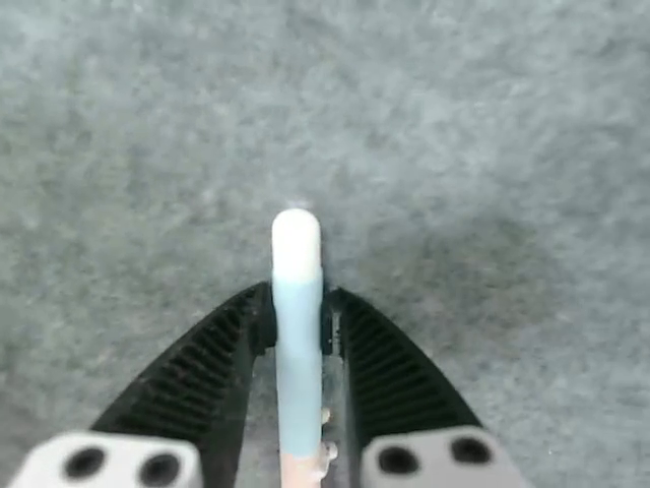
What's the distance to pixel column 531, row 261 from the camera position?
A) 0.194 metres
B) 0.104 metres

B

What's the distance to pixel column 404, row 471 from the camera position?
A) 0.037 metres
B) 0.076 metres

B

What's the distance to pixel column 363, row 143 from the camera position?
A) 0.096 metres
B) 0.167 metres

A

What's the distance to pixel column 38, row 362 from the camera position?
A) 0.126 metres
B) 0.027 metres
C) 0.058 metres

A

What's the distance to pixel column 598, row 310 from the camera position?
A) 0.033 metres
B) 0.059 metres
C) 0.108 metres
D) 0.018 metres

C

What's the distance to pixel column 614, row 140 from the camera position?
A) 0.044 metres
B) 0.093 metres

B

